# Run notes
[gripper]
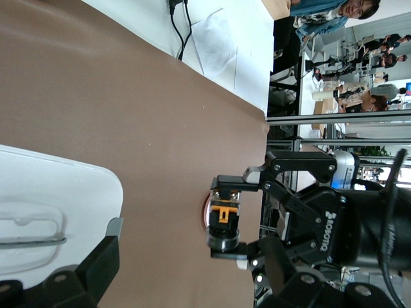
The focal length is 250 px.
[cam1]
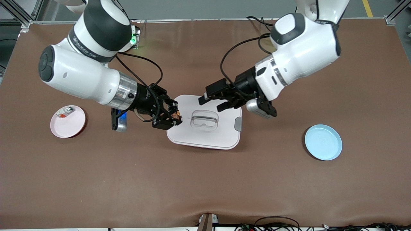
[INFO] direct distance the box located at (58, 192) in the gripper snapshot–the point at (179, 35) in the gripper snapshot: 0.632 m
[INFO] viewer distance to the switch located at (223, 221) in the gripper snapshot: 0.238 m
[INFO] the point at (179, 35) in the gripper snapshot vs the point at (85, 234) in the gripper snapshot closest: the point at (85, 234) in the gripper snapshot
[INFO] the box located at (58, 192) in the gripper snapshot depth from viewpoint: 0.382 m
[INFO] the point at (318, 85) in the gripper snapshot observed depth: 2.294 m
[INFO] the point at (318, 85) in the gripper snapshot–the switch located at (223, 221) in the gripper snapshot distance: 2.403 m
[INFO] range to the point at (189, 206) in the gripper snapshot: 0.871 m
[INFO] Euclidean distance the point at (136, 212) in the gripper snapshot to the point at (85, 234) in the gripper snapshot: 0.271 m
